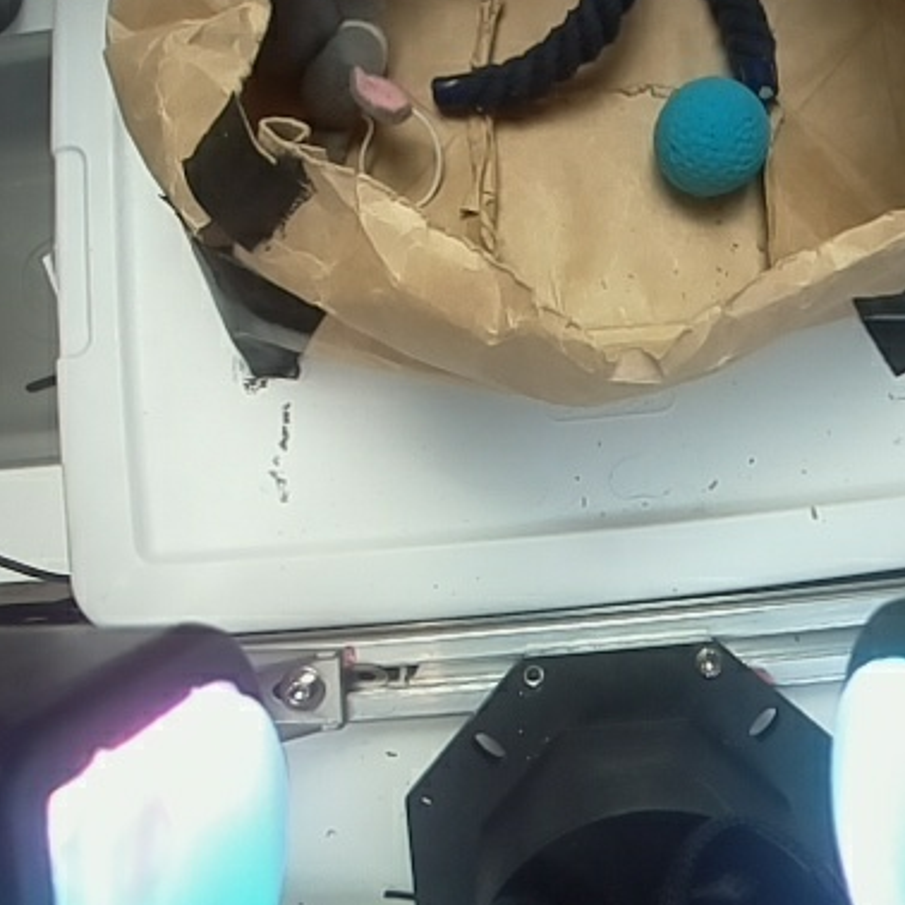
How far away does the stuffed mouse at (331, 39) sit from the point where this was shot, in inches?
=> 10.6 inches
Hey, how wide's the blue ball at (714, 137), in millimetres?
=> 39 millimetres
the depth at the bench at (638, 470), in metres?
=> 0.286 metres
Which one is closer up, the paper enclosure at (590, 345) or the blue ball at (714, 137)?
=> the paper enclosure
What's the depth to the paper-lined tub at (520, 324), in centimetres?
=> 16.1 centimetres
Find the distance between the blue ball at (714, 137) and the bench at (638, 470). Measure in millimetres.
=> 117 millimetres
